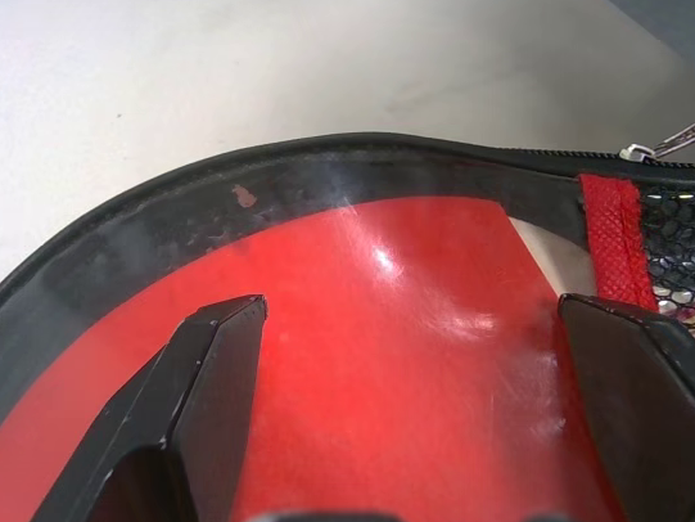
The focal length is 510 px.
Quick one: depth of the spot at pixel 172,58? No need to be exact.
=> It's 182 mm away.
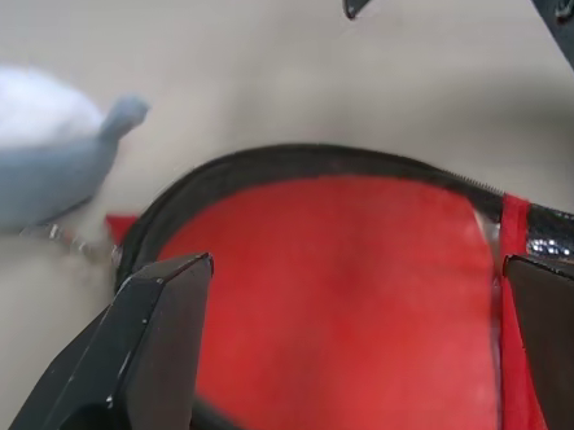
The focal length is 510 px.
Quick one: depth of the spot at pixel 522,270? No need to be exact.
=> It's 98 mm away.
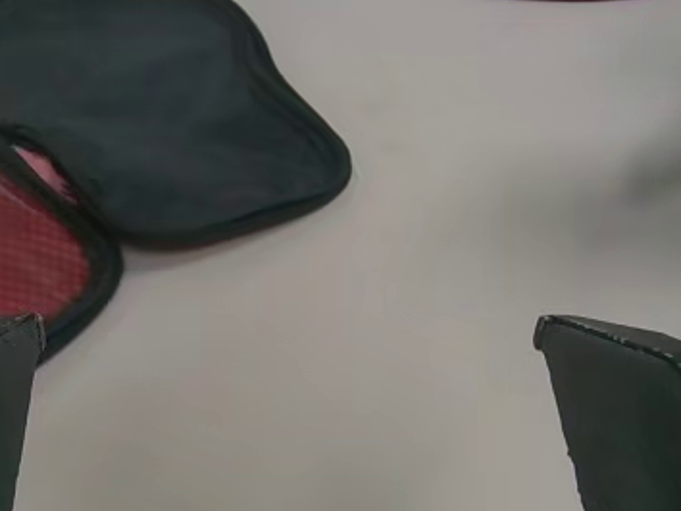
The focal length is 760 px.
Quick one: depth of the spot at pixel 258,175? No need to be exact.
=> It's 308 mm away.
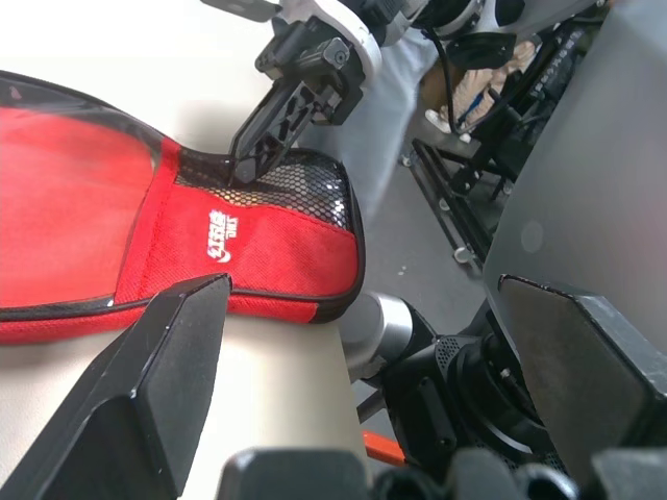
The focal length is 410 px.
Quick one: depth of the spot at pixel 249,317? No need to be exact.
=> It's 200 mm away.
